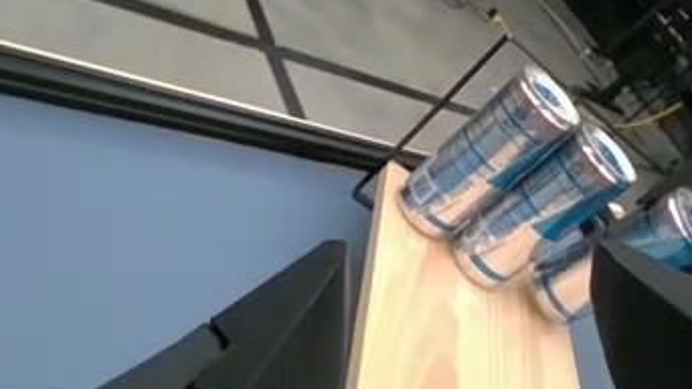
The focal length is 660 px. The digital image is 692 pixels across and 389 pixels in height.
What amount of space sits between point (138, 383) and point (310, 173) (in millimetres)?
441

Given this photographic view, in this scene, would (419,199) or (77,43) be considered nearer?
(419,199)

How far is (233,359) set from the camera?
0.226 feet

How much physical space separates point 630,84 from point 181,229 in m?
3.427

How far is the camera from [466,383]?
413mm

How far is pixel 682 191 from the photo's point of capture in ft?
1.481

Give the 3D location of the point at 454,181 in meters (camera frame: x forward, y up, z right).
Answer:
(0.439, 0.009, 0.074)

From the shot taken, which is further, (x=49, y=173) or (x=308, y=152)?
(x=308, y=152)

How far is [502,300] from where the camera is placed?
0.504m

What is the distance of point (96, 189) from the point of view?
36.9cm

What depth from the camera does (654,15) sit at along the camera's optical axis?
3231mm

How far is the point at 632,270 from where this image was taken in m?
0.088

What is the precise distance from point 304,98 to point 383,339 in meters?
1.692

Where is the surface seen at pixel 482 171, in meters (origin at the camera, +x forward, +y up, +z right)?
(0.422, 0.015, 0.089)

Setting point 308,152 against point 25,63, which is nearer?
point 25,63

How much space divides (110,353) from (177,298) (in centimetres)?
4.9

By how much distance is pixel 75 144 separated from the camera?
38.0 cm

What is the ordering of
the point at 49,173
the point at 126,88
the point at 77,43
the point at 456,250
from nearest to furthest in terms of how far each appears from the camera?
the point at 49,173
the point at 126,88
the point at 456,250
the point at 77,43

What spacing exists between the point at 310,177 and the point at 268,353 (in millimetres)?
432

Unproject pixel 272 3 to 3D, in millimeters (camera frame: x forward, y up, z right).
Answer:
(2305, 671, -253)

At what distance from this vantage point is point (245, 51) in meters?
2.058

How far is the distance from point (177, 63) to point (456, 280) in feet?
4.910

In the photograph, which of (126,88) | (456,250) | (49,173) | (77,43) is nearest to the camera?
(49,173)
